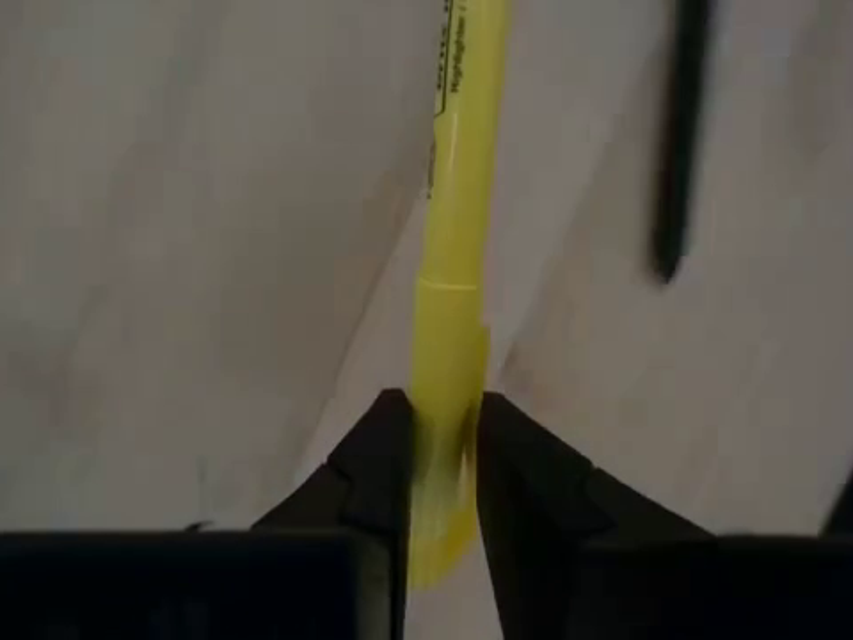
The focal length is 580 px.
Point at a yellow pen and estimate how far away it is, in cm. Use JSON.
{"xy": [452, 338], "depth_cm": 9.4}
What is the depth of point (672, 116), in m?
0.181
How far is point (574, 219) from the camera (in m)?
0.182
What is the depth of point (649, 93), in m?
0.179
